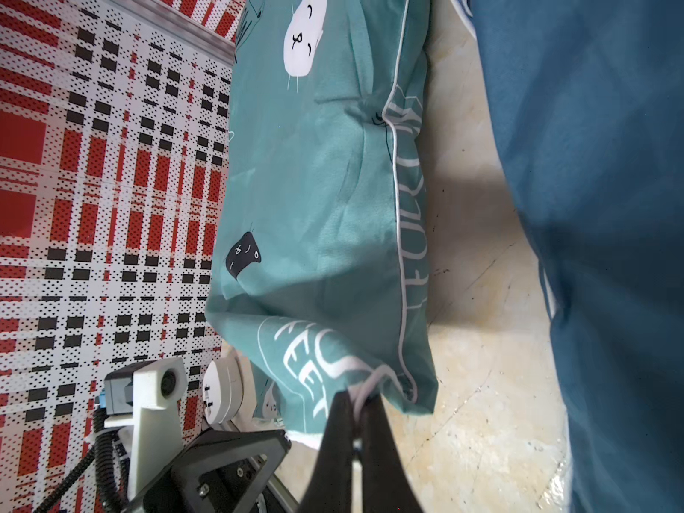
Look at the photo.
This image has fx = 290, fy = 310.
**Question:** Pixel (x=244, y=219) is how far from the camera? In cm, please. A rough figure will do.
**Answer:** ~32 centimeters

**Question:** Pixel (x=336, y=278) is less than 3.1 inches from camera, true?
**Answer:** No

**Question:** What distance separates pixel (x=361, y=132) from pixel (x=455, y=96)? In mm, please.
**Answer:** ~107 millimeters

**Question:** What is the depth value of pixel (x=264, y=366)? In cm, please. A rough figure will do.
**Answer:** ~17 centimeters

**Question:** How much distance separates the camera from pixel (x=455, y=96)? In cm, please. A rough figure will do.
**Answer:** ~24 centimeters

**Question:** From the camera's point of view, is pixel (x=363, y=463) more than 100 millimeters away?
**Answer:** No

